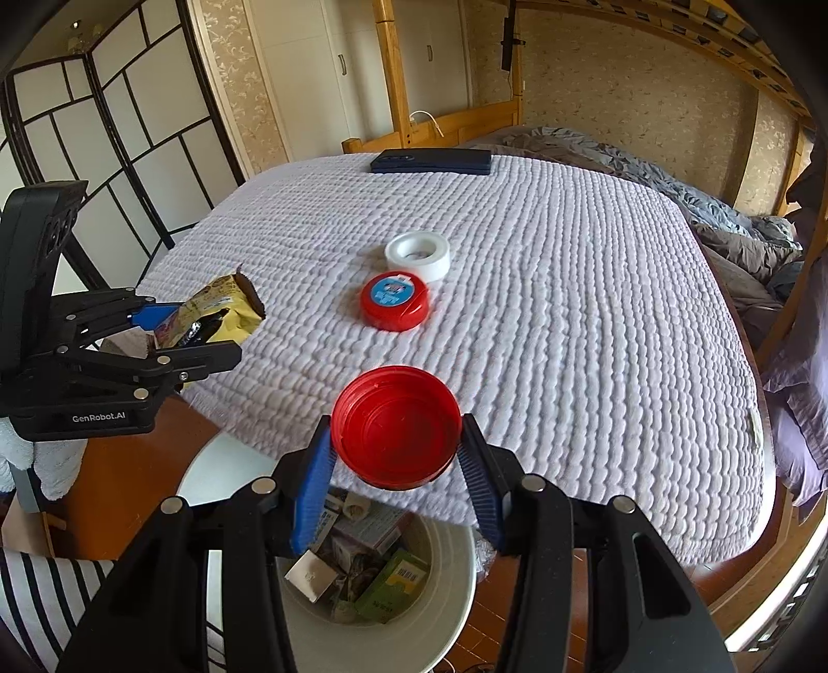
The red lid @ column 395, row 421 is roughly 48 mm across.
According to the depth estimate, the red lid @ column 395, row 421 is 121 mm from the camera.
